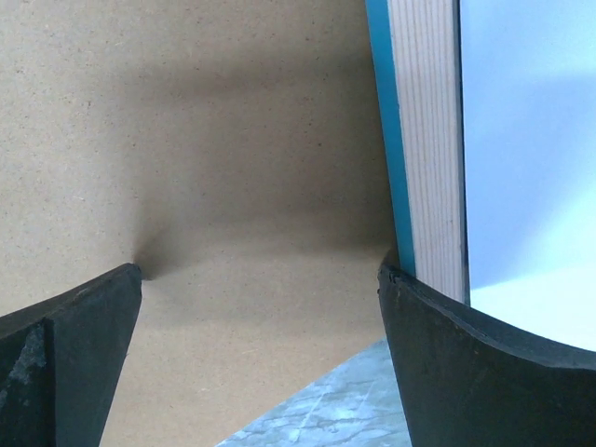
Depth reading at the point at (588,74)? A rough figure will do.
13 centimetres
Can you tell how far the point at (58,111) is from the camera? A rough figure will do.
12 centimetres
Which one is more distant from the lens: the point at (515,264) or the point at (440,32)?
The point at (515,264)
